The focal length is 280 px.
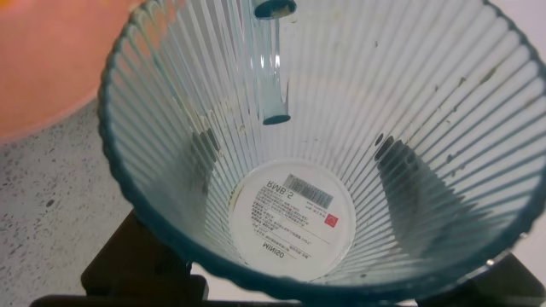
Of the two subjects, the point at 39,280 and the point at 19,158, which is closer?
the point at 19,158

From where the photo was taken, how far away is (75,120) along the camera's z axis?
0.197 metres

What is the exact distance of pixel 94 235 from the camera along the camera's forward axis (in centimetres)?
28.5

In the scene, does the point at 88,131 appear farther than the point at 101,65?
Yes

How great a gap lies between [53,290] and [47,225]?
0.084 metres

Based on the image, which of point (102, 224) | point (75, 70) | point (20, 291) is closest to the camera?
point (75, 70)

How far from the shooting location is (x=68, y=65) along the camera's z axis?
3.66 inches

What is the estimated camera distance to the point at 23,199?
0.583 feet

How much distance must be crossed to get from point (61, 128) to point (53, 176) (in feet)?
0.122

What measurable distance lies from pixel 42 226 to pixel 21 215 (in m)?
0.028

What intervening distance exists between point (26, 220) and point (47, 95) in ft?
0.509

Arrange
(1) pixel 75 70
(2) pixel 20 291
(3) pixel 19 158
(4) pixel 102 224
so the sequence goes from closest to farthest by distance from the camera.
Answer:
(1) pixel 75 70, (3) pixel 19 158, (2) pixel 20 291, (4) pixel 102 224

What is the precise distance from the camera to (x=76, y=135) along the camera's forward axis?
203 mm

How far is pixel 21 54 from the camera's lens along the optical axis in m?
0.088

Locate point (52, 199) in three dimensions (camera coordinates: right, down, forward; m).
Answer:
(-0.163, 0.032, 0.204)

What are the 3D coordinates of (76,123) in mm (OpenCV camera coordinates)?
(-141, -24, 199)

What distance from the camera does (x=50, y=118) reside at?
8.1 cm

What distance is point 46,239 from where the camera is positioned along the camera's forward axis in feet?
0.702

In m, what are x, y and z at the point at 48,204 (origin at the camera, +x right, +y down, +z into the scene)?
(-0.164, 0.035, 0.201)

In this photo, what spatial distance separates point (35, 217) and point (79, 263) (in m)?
0.108

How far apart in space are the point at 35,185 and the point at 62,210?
4.5 centimetres

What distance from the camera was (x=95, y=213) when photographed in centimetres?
27.1

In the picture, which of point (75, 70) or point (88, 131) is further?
point (88, 131)
